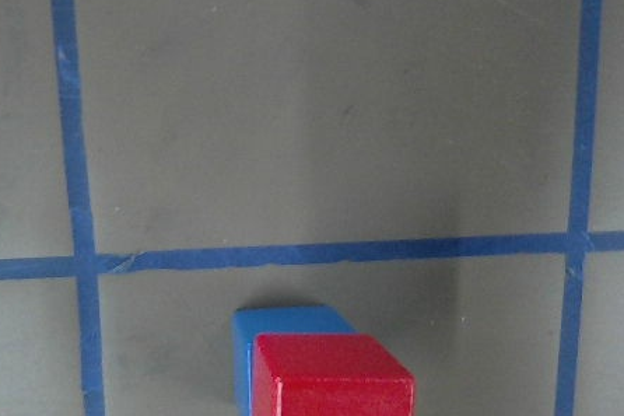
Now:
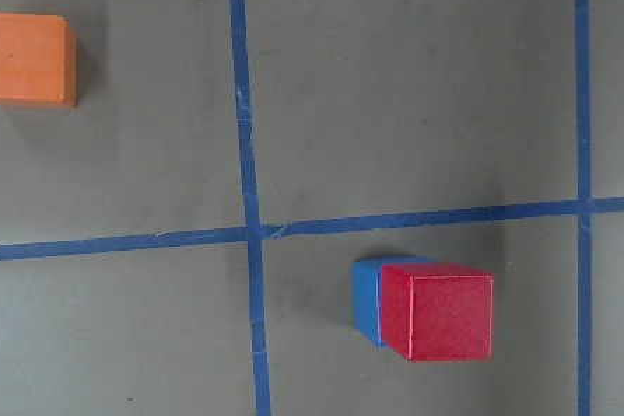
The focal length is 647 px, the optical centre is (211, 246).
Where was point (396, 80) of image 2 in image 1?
[306, 44]
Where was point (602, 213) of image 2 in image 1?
[601, 253]
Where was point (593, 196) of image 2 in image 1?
[591, 228]
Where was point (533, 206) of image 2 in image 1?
[502, 239]
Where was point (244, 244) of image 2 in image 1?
[71, 281]
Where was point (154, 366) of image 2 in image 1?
out of view
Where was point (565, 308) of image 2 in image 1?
[539, 384]
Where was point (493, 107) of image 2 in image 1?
[451, 90]
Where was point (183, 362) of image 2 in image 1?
out of view
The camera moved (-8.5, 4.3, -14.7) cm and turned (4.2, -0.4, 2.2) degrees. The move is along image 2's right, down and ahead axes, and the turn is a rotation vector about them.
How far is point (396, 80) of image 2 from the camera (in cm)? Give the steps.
Same point in image 1: (306, 44)
Lens distortion: small
With the camera's turn undone = (306, 44) rotated by (-4.2, 0.4, -2.2) degrees = (302, 91)
Parallax in x = 302 - 396 = -94 px
Pixels from centre = 302 - 211 = 91 px
Depth = (focal length * move right - pixels from centre * move ahead) / parallax = (647 * (-8.5) - 91 * (-14.7)) / (-94) = (-5499.5 - (-1337.7)) / (-94) = -4161.8 / (-94) = 44.3 cm
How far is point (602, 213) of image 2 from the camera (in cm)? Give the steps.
Same point in image 1: (601, 253)
Lens distortion: small
With the camera's turn undone = (601, 253) rotated by (-4.2, 0.4, -2.2) degrees = (609, 285)
Parallax in y = 285 - 213 = 72 px
Pixels from centre = 285 - 246 = 39 px
Depth = (focal length * move down - pixels from centre * move ahead) / parallax = (647 * 4.3 - 39 * (-14.7)) / 72 = (2782.1 - (-573.3)) / 72 = 3355.4 / 72 = 46.6 cm
